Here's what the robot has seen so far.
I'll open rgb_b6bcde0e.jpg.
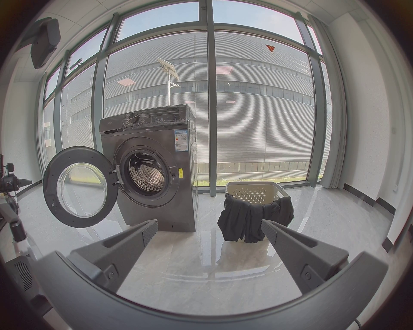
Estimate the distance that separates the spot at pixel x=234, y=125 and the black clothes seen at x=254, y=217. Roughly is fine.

around 951 millimetres

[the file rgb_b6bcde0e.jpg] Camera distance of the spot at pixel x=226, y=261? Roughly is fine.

around 516 millimetres

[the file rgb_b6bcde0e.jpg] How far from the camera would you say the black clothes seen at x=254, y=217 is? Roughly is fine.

around 524 millimetres

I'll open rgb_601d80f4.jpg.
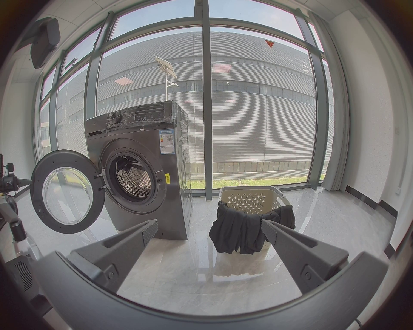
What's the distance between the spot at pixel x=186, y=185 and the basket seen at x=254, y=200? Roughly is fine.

around 467 millimetres

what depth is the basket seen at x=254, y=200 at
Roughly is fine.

around 711 millimetres

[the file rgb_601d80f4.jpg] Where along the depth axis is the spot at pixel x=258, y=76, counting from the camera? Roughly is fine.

around 920 millimetres

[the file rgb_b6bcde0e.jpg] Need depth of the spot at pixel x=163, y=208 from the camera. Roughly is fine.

around 665 millimetres

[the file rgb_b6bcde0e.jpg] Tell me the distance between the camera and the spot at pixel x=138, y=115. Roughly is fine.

around 504 millimetres

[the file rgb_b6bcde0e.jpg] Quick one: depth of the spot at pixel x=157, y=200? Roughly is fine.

around 651 millimetres

